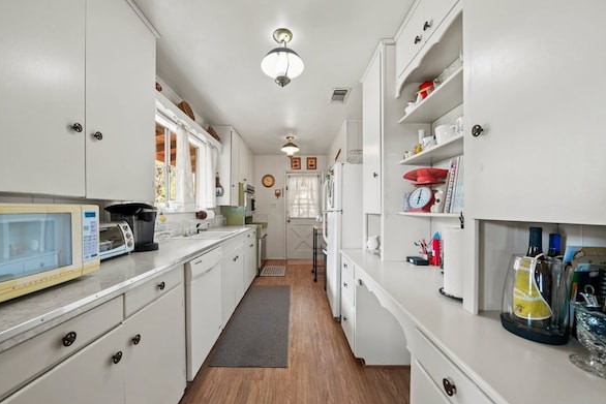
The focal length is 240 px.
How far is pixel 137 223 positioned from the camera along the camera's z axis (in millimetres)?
1594

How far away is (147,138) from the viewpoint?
5.35 feet

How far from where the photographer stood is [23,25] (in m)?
0.85

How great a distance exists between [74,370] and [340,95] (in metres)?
2.90

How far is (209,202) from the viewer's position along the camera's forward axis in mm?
3482

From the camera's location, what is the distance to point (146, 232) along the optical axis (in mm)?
1646

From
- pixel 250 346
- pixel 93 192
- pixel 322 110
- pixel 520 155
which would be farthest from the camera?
pixel 322 110

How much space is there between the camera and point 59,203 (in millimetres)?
1265

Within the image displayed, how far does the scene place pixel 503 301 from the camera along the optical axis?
891 millimetres

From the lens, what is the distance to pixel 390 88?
6.09ft

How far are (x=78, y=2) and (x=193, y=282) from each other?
159cm

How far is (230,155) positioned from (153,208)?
7.66 feet

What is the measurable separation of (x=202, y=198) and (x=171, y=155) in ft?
3.11

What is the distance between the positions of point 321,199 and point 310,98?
122 inches

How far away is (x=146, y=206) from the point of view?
155 cm

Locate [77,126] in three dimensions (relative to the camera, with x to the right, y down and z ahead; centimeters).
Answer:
(-104, -35, 106)

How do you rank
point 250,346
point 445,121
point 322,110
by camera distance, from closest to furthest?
1. point 445,121
2. point 250,346
3. point 322,110

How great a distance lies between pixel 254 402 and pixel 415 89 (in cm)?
240

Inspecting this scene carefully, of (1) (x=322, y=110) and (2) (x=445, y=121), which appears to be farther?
(1) (x=322, y=110)

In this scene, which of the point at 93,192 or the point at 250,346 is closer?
the point at 93,192

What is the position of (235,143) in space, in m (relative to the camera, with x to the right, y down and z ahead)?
(-1.16, -1.00, 4.04)

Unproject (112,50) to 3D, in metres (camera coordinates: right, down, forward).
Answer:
(-1.07, -0.85, 1.30)

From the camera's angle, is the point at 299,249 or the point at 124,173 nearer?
the point at 124,173
